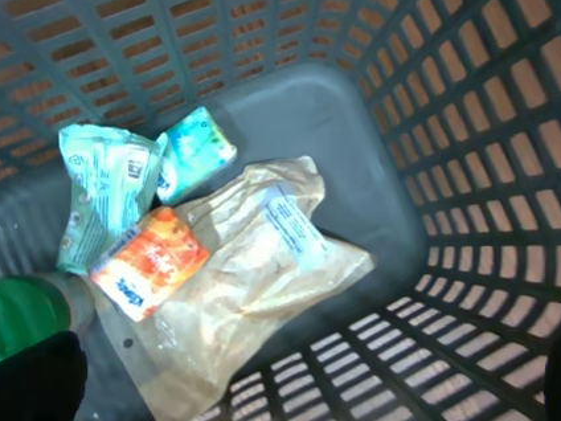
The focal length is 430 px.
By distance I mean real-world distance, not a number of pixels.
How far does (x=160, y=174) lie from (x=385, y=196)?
0.198 metres

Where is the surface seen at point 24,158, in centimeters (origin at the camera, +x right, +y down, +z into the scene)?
(-19.6, -4.0, 33.2)

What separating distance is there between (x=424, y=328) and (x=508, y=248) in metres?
0.082

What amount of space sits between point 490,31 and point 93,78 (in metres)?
0.236

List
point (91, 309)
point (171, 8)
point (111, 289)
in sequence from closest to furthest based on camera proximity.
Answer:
point (171, 8) → point (111, 289) → point (91, 309)

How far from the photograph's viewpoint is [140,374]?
34.1cm

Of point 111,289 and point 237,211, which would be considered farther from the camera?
point 237,211

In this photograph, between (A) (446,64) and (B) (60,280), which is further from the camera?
(B) (60,280)

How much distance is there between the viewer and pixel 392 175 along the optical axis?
39.0 cm

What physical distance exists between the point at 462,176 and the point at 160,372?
27.4cm

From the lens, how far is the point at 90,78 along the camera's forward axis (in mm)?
269

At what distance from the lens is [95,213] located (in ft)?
1.118

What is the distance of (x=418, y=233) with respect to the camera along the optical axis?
15.12 inches

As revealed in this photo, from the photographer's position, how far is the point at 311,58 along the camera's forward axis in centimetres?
36.1

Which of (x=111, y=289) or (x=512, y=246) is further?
(x=111, y=289)

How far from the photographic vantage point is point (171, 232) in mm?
321

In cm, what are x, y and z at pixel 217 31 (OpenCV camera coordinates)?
(-4.0, -11.5, 27.4)

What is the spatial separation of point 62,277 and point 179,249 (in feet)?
0.299

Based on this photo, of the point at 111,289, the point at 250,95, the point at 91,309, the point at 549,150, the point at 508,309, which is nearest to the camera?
the point at 549,150

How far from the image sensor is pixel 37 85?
0.834 ft

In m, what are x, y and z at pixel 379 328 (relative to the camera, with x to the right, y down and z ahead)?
(0.080, 0.095, 0.345)

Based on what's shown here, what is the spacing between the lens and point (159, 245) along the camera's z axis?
0.319m
